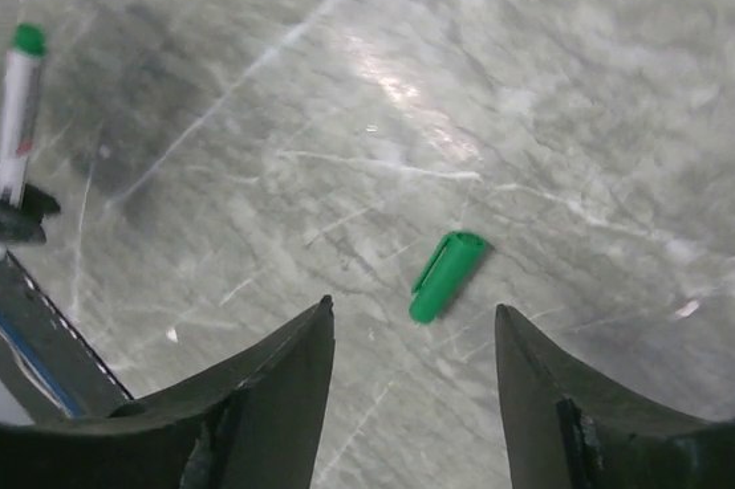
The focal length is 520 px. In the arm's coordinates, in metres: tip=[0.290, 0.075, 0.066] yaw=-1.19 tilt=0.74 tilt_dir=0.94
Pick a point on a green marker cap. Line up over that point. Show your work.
Green marker cap: at (461, 249)
Where the gripper would land: (482, 267)
Gap right in the image ≈ -0.004 m
Gap up in the image ≈ 0.009 m
Image right, in the arm's axes = (cos(yaw), sin(yaw)) = (cos(-1.19), sin(-1.19)) = (0.372, -0.928)
Image up, in the arm's axes = (-sin(yaw), cos(yaw)) = (0.928, 0.372)
Move = gap right × image right + gap up × image up = -0.004 × (0.372, -0.928) + 0.009 × (0.928, 0.372) = (0.007, 0.007) m
New position = tip + move = (0.290, 0.075) + (0.007, 0.007) = (0.297, 0.082) m
Distance to move = √(0.007² + 0.007²) = 0.010 m
Lined up to begin with (within 0.02 m)? 0.010 < 0.02, so yes
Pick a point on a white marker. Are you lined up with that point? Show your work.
White marker: at (24, 64)
Where the gripper would land: (482, 267)
Gap right in the image ≈ -0.153 m
Gap up in the image ≈ 0.075 m
Image right, in the arm's axes = (cos(yaw), sin(yaw)) = (cos(-1.19), sin(-1.19)) = (0.372, -0.928)
Image up, in the arm's axes = (-sin(yaw), cos(yaw)) = (0.928, 0.372)
Move = gap right × image right + gap up × image up = -0.153 × (0.372, -0.928) + 0.075 × (0.928, 0.372) = (0.013, 0.170) m
New position = tip + move = (0.290, 0.075) + (0.013, 0.170) = (0.303, 0.245) m
Distance to move = √(0.013² + 0.170²) = 0.170 m
Lined up (within 0.02 m)? 0.170 ≥ 0.02, so no
